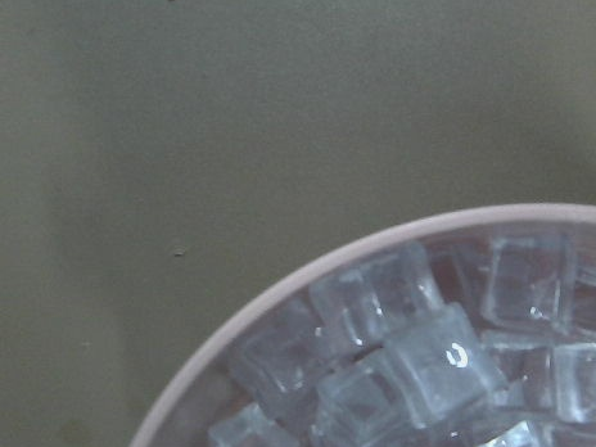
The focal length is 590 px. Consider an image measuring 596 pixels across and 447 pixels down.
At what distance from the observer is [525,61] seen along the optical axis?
220mm

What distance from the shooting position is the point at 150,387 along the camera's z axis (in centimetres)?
23.4

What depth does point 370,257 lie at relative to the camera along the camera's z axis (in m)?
0.139

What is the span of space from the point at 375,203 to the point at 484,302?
0.072 metres

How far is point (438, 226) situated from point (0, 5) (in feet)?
0.637

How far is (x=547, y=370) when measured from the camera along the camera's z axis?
0.164 metres

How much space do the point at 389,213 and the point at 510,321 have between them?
2.90 inches

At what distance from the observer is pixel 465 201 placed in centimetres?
22.5

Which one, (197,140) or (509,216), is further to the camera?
(197,140)

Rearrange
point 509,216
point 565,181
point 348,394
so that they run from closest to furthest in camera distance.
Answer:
point 509,216, point 348,394, point 565,181

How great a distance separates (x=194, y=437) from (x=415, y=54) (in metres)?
0.154

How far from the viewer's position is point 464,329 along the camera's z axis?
0.159m

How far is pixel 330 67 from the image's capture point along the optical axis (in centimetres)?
22.4

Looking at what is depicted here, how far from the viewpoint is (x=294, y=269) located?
229mm

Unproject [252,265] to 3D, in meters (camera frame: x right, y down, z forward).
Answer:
(-0.018, 0.016, 0.229)

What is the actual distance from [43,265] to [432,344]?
0.511 feet

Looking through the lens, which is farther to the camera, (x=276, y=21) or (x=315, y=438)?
(x=276, y=21)

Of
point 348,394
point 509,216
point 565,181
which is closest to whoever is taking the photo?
point 509,216

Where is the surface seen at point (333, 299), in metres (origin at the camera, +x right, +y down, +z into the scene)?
(0.009, 0.020, 0.153)

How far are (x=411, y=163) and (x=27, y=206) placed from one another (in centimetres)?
14.9

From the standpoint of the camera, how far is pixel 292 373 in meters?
0.162

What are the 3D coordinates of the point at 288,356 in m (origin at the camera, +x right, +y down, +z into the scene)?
(-0.003, 0.036, 0.160)
